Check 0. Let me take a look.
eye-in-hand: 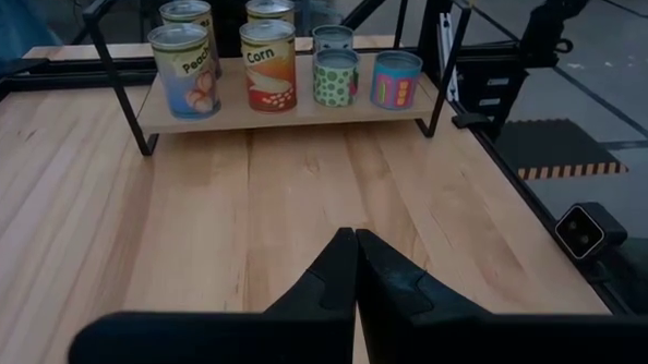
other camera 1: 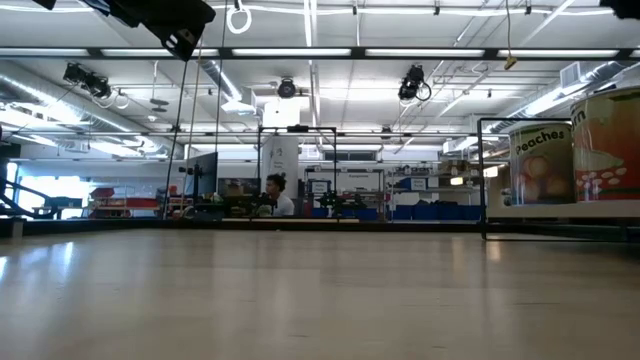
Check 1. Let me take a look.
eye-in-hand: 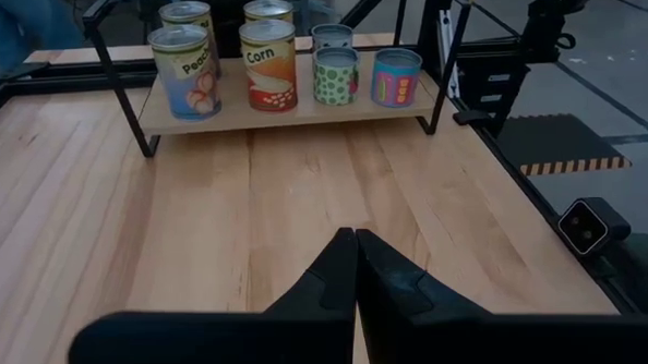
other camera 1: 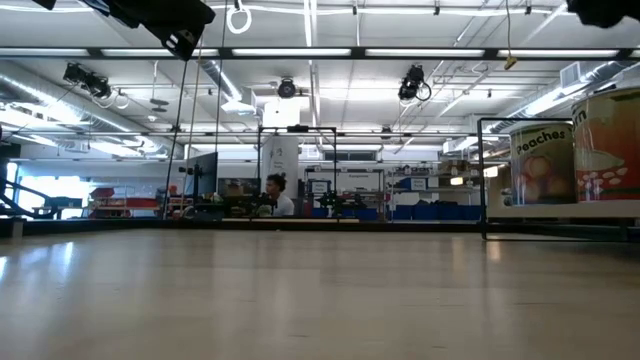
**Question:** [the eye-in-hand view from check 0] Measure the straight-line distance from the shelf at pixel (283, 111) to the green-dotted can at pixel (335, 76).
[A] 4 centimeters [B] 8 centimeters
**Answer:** B

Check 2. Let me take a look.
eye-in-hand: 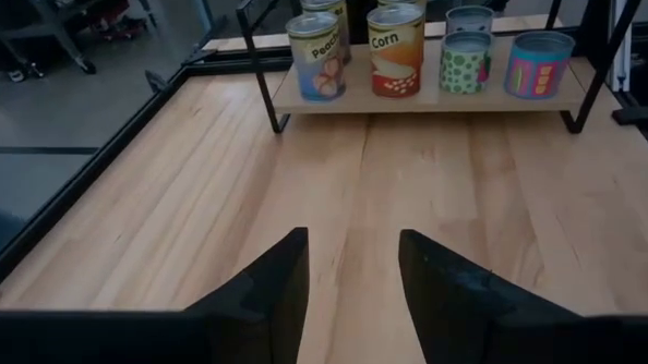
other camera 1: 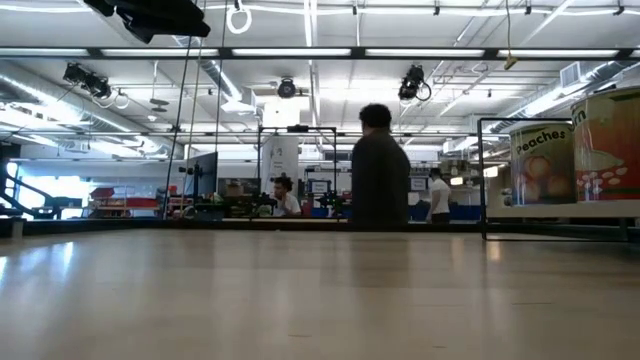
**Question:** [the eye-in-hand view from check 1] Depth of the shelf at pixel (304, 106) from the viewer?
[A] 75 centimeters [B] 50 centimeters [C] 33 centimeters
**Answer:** B

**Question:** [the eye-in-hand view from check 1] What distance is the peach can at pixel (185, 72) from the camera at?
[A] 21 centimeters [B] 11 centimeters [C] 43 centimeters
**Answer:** C

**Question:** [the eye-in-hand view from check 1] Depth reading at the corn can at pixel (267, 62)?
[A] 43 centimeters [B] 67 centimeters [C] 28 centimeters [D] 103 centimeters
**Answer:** A

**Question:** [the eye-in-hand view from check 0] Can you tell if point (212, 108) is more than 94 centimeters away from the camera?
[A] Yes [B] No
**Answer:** B

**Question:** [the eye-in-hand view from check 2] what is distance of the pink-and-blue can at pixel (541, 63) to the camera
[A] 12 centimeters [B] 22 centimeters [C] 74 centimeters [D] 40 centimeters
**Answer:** D

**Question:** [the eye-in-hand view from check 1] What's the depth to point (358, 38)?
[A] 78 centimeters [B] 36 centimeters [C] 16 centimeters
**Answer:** A

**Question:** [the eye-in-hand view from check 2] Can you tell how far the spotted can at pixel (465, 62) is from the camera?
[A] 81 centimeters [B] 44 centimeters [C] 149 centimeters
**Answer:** B

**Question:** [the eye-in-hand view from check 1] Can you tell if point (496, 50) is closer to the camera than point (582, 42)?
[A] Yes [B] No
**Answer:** A

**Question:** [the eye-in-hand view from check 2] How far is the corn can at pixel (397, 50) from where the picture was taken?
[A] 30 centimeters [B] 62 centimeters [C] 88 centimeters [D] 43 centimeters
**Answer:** D

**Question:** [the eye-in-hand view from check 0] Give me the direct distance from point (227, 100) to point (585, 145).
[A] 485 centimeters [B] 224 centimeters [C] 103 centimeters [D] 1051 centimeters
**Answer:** B

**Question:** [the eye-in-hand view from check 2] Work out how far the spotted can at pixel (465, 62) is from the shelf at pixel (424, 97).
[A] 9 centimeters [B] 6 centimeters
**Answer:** B

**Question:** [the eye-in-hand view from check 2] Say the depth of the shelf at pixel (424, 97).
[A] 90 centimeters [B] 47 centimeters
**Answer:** B

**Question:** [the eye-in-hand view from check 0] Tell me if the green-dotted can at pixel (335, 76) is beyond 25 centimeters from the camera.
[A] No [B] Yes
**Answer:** B

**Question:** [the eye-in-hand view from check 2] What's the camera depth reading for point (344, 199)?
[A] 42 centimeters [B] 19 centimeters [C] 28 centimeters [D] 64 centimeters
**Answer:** A

